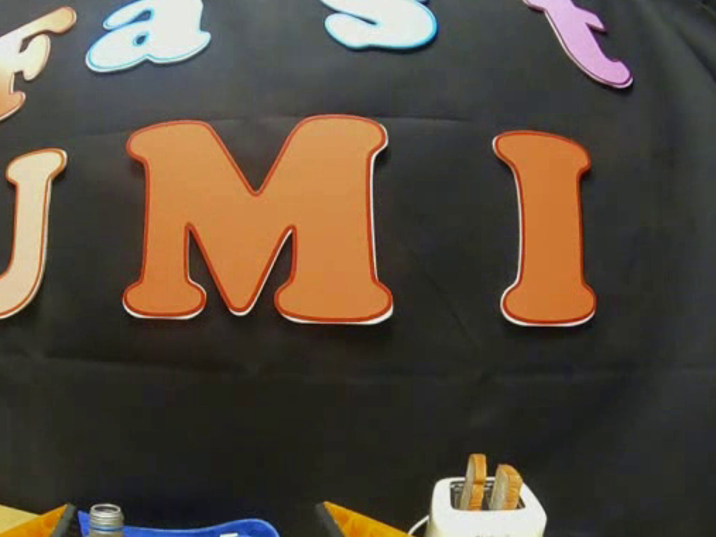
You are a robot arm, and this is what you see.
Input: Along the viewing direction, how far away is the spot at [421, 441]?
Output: 59.5 cm
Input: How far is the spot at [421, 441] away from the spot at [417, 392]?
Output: 7.9 cm
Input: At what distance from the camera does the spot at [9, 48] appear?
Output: 72.3 cm
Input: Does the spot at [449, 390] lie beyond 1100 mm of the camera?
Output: no
